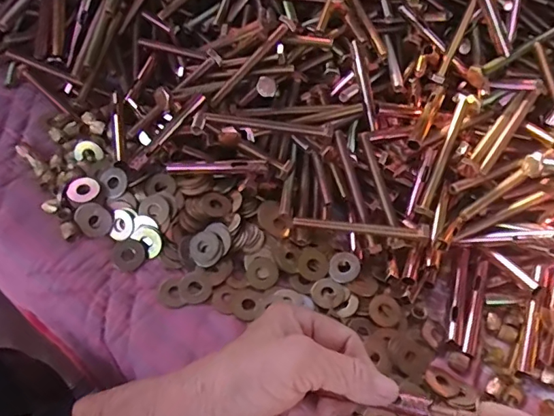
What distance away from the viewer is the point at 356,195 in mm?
398

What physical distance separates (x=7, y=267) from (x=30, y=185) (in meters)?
0.068

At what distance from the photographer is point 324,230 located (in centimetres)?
39.4

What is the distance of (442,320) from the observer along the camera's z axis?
0.383 meters

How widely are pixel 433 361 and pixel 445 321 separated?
0.117 ft

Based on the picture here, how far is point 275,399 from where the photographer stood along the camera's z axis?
0.248 m

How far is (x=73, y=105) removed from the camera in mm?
427

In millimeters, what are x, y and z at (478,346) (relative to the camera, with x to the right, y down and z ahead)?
(151, 104, 367)

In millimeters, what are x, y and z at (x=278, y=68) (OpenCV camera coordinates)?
(1, -123, 434)

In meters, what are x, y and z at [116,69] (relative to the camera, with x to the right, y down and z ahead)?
(-0.152, -0.130, 0.463)

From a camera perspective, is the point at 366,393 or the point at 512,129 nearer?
the point at 366,393

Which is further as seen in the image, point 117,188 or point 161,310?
point 117,188

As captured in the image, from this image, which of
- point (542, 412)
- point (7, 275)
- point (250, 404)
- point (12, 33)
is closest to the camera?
point (250, 404)

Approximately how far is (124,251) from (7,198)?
0.352 feet

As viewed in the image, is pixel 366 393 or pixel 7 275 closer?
pixel 366 393

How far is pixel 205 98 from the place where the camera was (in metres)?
0.400

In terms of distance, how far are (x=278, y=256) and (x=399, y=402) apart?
15.1 cm

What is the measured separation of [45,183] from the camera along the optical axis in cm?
40.0

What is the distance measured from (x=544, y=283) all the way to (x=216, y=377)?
26.9cm

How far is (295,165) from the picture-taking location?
43.2 centimetres

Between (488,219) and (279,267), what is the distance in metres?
0.174

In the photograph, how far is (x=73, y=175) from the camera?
39.6cm

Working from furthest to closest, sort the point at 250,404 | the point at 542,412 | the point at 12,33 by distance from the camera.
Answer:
the point at 12,33
the point at 542,412
the point at 250,404
